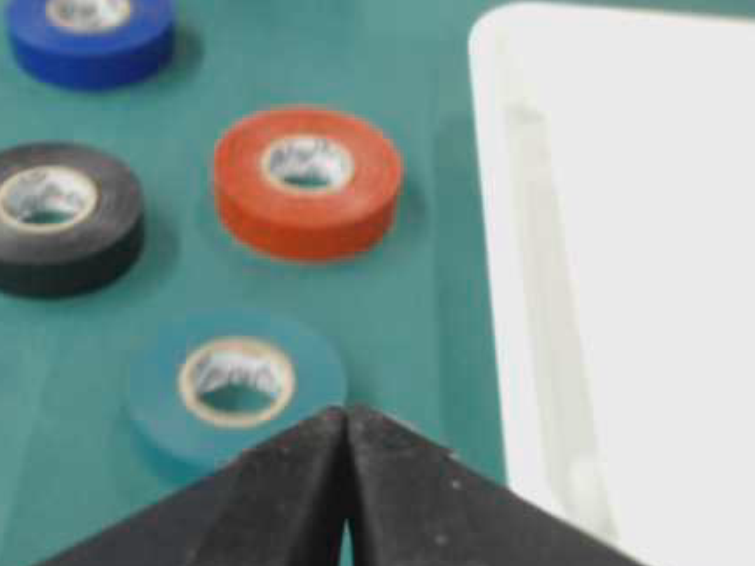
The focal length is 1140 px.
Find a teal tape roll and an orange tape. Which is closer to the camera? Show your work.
Teal tape roll: at (227, 378), depth ~ 38.9 cm
Orange tape: at (306, 176), depth ~ 46.8 cm
Comparison: 38.9 < 46.8
Answer: teal tape roll
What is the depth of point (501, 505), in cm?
11.0
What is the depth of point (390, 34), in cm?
54.7
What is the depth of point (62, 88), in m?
0.50
